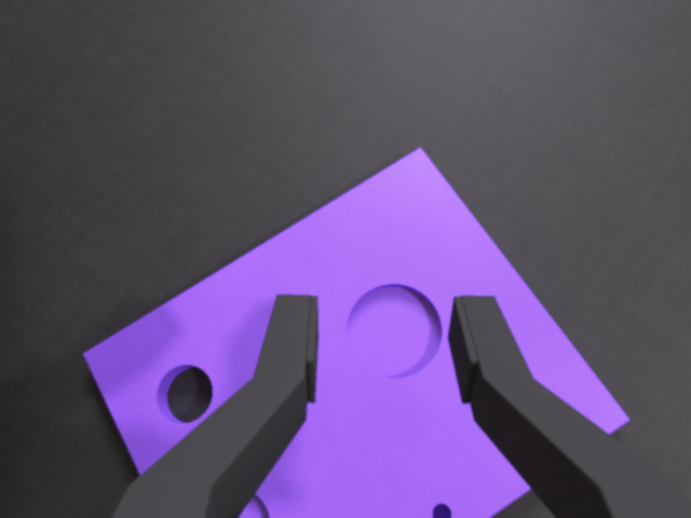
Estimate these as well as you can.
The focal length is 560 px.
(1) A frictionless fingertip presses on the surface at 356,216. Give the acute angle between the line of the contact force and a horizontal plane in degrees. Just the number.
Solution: 90
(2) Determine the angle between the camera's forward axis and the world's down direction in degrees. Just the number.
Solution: 18
